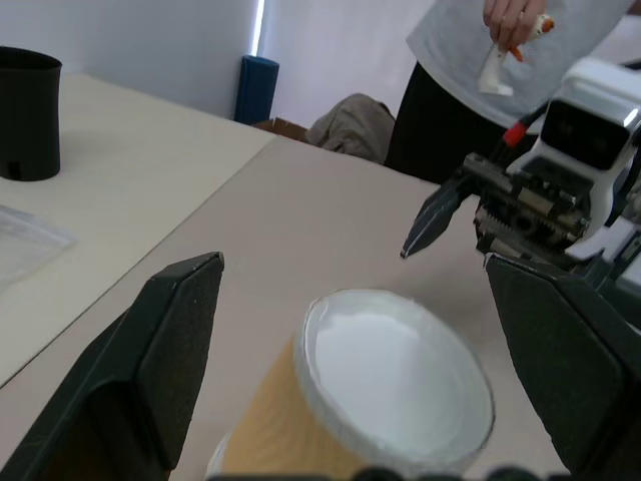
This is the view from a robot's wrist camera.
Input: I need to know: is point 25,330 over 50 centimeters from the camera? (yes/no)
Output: No.
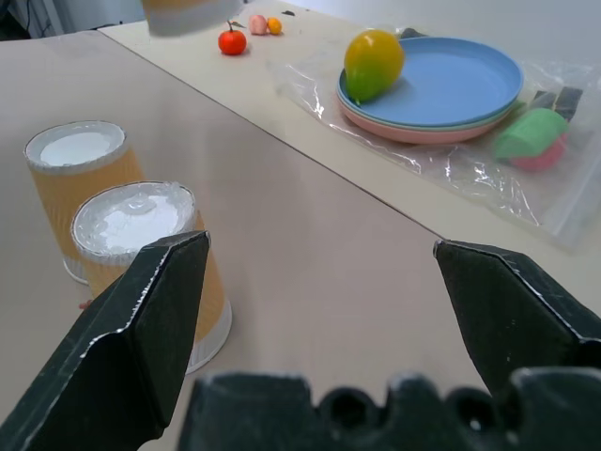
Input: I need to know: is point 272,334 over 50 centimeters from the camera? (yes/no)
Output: No.
